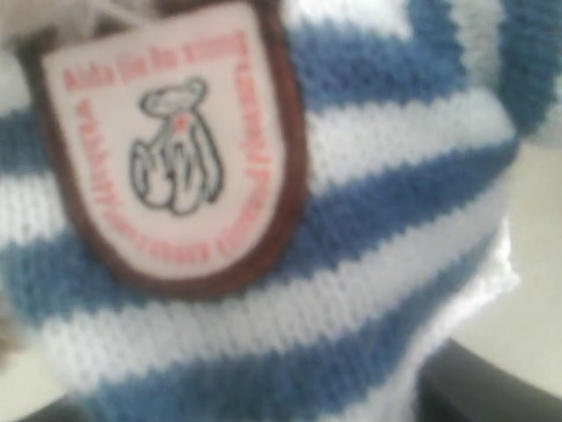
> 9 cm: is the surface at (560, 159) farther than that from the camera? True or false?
true
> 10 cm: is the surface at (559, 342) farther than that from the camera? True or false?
true
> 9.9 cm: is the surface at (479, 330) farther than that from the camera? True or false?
true
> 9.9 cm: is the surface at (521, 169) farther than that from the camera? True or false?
true
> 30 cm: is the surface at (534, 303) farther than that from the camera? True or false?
false
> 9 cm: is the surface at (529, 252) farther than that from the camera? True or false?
true
